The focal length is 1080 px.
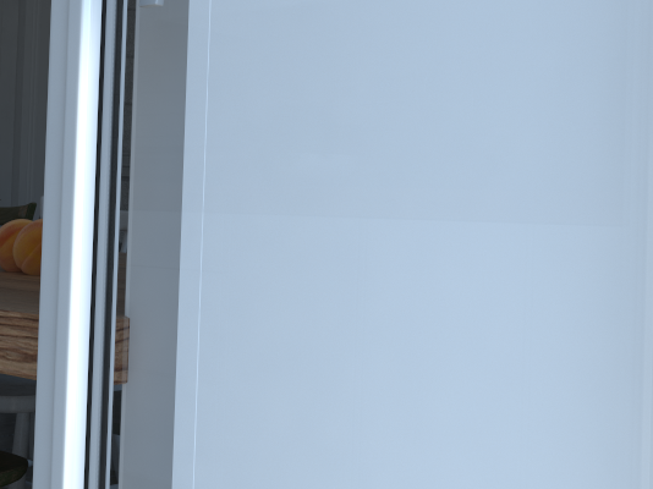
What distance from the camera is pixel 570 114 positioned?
1670cm

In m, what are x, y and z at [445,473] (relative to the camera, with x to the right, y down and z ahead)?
(1.79, 3.42, 16.35)

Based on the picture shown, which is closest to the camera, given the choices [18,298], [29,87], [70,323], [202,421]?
[70,323]

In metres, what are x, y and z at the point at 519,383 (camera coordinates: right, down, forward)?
(2.95, 2.11, 16.63)

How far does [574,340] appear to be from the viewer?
656 inches

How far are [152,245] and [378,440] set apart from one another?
14.7ft

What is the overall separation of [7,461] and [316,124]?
1502 centimetres

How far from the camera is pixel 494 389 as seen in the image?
16.6 m

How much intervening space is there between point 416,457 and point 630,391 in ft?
11.2

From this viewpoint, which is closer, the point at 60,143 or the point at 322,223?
the point at 60,143

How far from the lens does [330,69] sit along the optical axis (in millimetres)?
16405

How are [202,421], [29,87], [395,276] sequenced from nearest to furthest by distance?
[29,87] < [202,421] < [395,276]

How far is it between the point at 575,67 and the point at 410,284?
4.23 metres

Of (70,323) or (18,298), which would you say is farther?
(18,298)

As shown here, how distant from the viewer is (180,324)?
15.7 meters

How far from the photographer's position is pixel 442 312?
54.9ft

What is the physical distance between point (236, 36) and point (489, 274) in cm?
535

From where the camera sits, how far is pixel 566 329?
54.8ft

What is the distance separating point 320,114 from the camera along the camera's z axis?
16.5 m

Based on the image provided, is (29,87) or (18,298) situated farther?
(29,87)

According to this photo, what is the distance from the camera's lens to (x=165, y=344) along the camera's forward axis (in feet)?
51.2

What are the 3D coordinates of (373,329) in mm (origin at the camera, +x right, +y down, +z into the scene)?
(720, 1294, 16590)

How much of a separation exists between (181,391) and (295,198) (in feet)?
11.0
